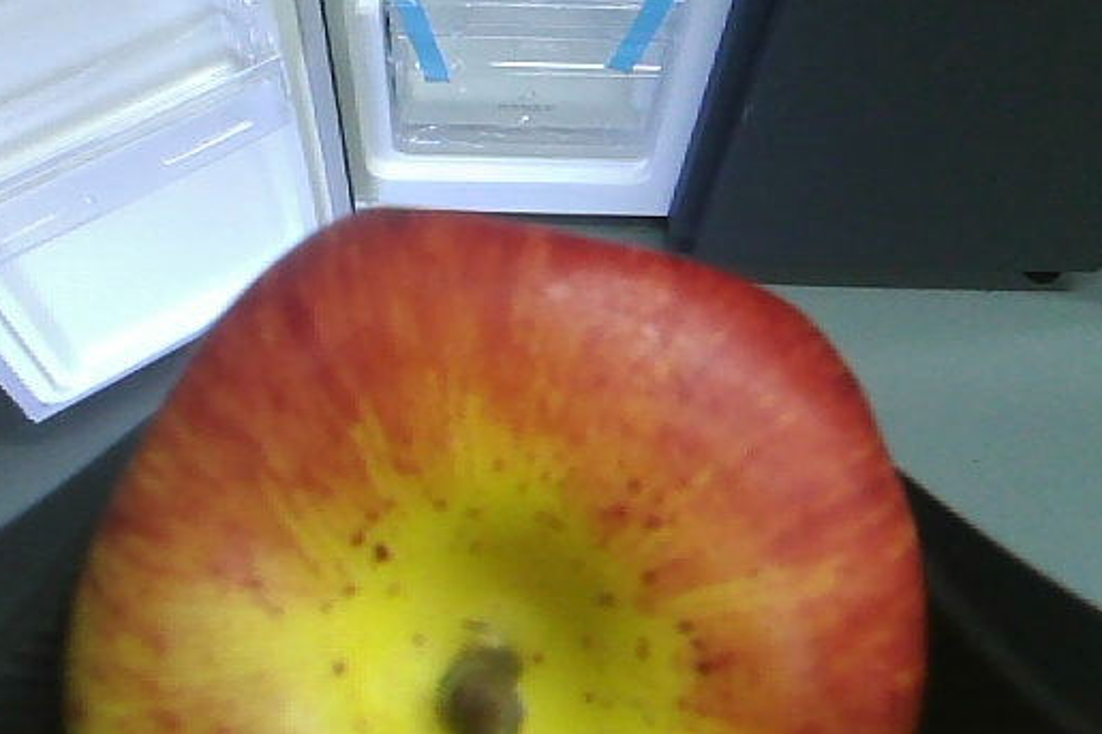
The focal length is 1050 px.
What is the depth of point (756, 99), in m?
0.964
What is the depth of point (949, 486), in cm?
112.8
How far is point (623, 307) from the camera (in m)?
0.088
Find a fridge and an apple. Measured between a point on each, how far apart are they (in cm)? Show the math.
Fridge: pixel (170, 3), depth ≈ 78.0 cm
Apple: pixel (508, 491), depth ≈ 8.4 cm
Gap across the image ≈ 30.3 cm
Depth gap = 78.0 - 8.4 = 69.6 cm
Distance = √(gap across the image² + depth gap²) = √(30.3² + 69.6²) = 75.9 cm
